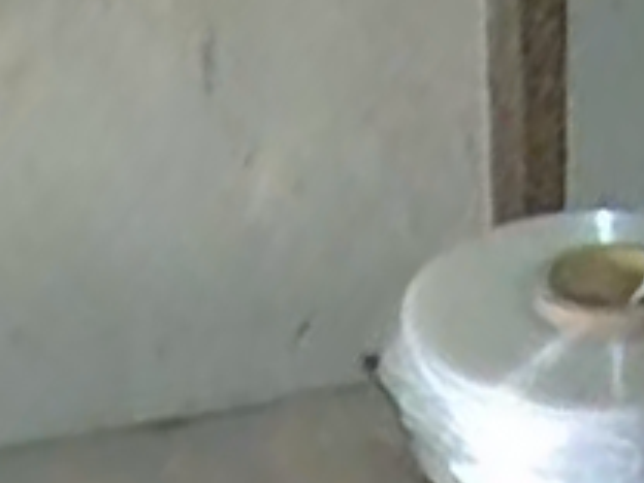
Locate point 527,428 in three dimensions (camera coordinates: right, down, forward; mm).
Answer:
(112, 102, 1021)

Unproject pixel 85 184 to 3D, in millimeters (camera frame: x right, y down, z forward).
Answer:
(-153, -37, 1227)

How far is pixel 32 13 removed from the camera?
1.169 metres

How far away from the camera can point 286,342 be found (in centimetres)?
129.6

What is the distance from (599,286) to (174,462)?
0.271 m

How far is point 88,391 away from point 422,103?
0.968 feet

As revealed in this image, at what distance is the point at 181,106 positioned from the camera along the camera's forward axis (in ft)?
4.043

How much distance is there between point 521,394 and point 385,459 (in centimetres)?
14.6

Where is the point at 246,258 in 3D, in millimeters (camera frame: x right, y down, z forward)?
(-51, 11, 1274)

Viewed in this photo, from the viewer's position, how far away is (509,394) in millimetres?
1030

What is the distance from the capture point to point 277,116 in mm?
1240

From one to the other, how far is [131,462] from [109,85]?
247mm

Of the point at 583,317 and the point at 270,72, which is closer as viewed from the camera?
the point at 583,317

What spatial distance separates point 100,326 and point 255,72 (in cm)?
19.8

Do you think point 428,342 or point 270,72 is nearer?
point 428,342

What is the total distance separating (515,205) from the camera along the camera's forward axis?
48.38 inches

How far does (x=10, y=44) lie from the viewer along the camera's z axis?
117.4 centimetres

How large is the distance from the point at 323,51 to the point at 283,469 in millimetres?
285

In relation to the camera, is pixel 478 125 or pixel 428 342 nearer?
pixel 428 342

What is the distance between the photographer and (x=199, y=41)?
1216 mm

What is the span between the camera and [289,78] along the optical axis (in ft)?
4.051
